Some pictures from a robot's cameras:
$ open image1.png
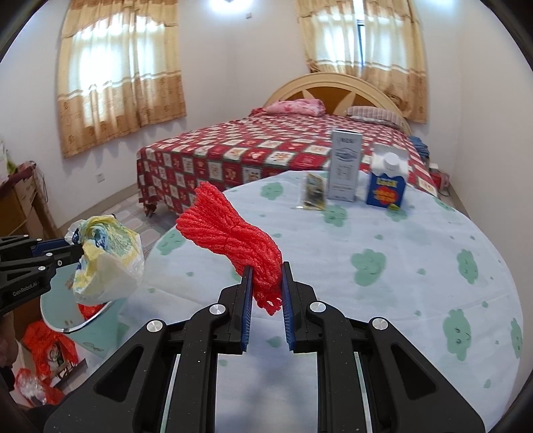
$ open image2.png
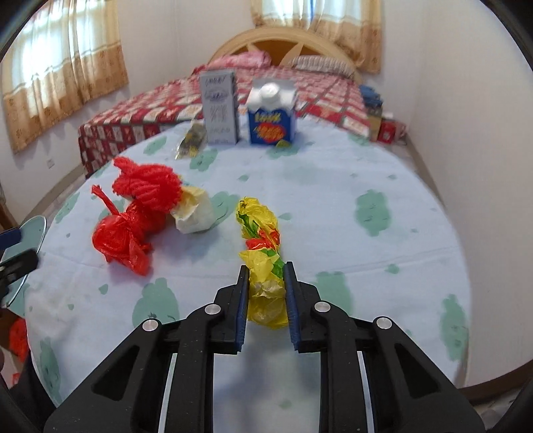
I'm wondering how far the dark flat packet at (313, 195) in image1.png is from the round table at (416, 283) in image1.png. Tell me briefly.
That's roughly 9.0 inches.
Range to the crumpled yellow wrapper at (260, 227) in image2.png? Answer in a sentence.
The crumpled yellow wrapper at (260, 227) in image2.png sits about 6.1 inches away.
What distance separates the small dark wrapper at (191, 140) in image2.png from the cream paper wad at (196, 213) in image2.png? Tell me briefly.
The distance is about 8.6 inches.
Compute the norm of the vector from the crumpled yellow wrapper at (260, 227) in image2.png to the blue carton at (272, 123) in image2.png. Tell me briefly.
The distance is about 8.4 inches.
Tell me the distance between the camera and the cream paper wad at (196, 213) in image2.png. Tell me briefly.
I'd say 6.8 inches.
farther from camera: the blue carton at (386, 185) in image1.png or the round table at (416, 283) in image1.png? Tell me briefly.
The blue carton, it's more distant.
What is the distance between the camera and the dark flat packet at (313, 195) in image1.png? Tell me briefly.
I'd estimate 14.1 inches.
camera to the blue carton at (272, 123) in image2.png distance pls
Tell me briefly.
It's roughly 11.8 inches from the lens.
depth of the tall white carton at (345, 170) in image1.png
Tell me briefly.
Around 13.4 inches.
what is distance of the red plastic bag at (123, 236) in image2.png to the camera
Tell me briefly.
5.8 inches, roughly.
